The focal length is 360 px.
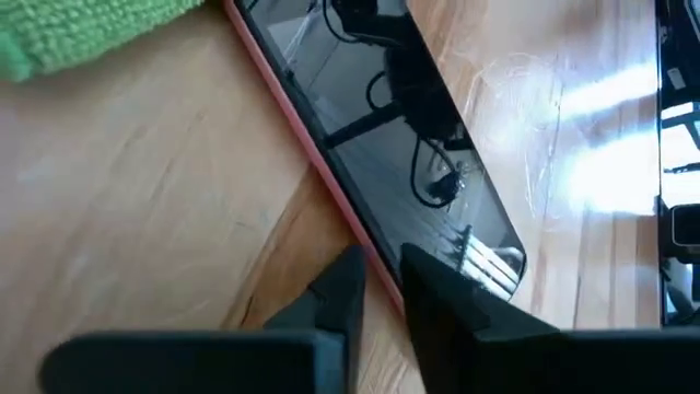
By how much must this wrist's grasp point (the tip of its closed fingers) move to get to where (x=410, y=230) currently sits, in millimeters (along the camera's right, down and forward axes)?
(9, -9, 11)

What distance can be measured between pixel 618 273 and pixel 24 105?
1.039ft

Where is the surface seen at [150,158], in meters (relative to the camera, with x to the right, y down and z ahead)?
(-0.050, -0.011, 0.087)

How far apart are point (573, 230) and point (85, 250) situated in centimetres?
23.9

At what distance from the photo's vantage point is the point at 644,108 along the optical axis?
1.171ft

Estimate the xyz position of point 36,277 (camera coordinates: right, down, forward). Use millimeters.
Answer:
(-64, 16, 71)

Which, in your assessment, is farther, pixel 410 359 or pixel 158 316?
pixel 410 359

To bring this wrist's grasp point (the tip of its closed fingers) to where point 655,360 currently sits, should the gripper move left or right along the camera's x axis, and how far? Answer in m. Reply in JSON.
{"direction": "right", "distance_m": 0.020}

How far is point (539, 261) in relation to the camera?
186mm

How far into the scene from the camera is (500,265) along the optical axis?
15.2 cm

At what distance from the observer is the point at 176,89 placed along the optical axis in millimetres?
94

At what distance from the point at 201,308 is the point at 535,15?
0.267 metres

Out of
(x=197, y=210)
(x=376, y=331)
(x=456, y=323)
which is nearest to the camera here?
(x=456, y=323)

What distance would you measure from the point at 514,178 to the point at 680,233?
239mm

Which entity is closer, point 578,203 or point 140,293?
point 140,293

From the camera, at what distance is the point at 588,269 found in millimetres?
219

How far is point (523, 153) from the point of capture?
0.195 metres

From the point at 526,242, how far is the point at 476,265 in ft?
0.189

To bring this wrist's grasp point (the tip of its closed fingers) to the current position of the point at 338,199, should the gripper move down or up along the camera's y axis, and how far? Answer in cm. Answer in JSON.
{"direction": "up", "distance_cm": 1.9}

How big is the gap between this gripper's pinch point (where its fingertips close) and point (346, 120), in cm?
4.6

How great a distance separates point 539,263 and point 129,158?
18.7 cm

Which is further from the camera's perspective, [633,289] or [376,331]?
[633,289]

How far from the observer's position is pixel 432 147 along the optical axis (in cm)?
13.4

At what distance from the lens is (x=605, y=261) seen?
23.6cm

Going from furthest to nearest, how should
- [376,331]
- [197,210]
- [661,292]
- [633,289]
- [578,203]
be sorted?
1. [661,292]
2. [633,289]
3. [578,203]
4. [376,331]
5. [197,210]

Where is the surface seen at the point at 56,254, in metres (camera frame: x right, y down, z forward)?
(-0.062, 0.011, 0.074)

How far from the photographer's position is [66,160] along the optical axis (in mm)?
77
